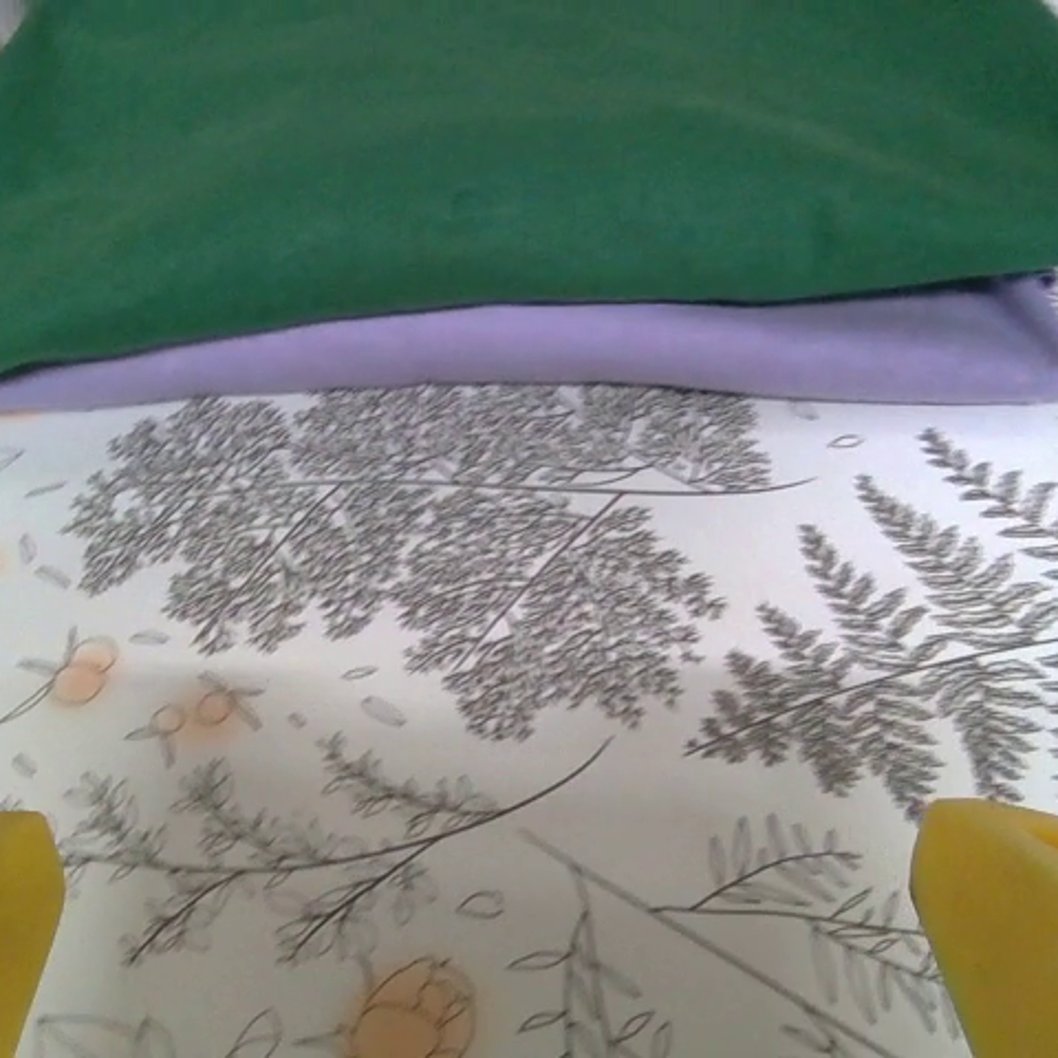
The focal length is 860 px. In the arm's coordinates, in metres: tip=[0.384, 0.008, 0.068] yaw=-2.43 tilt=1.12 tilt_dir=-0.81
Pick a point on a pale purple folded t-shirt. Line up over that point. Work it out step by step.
Pale purple folded t-shirt: at (638, 347)
Going straight down, the gripper lands at: (519, 952)
Offset right in the picture ≈ 0.031 m
Offset up in the picture ≈ 0.113 m
Picture right, in the arm's axes = (cos(yaw), sin(yaw)) = (cos(-2.43), sin(-2.43)) = (-0.757, -0.653)
Picture up, in the arm's axes = (-sin(yaw), cos(yaw)) = (0.653, -0.757)
Move = offset right * picture right + offset up * picture up = 0.031 * (-0.757, -0.653) + 0.113 * (0.653, -0.757) = (0.050, -0.106) m
Target = tip + move = (0.384, 0.008) + (0.050, -0.106) = (0.434, -0.098) m
Length of the move = sqrt(0.050^2 + (-0.106)^2) = 0.117 m
Lined up before moving (within 0.02 m)? 0.117 >= 0.02, so no
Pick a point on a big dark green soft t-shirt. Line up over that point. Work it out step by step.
Big dark green soft t-shirt: at (461, 155)
Going straight down, the gripper lands at: (519, 952)
Offset right in the picture ≈ -0.002 m
Offset up in the picture ≈ 0.137 m
Picture right, in the arm's axes = (cos(yaw), sin(yaw)) = (cos(-2.43), sin(-2.43)) = (-0.757, -0.653)
Picture up, in the arm's axes = (-sin(yaw), cos(yaw)) = (0.653, -0.757)
Move = offset right * picture right + offset up * picture up = -0.002 * (-0.757, -0.653) + 0.137 * (0.653, -0.757) = (0.091, -0.102) m
Target = tip + move = (0.384, 0.008) + (0.091, -0.102) = (0.475, -0.094) m
Length of the move = sqrt(0.091^2 + (-0.102)^2) = 0.137 m
Lined up before moving (within 0.02 m)? 0.137 >= 0.02, so no
